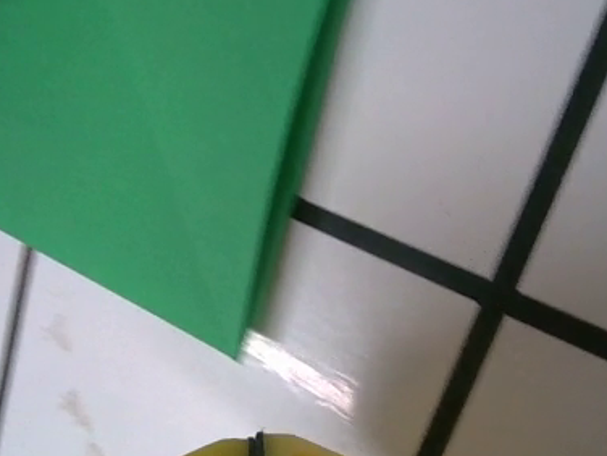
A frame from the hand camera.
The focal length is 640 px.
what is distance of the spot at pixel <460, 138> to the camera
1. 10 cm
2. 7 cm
1

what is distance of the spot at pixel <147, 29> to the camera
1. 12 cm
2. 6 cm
1

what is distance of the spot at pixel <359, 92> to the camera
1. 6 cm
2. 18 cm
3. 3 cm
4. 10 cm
4

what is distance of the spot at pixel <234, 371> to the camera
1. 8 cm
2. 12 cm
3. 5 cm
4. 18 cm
2

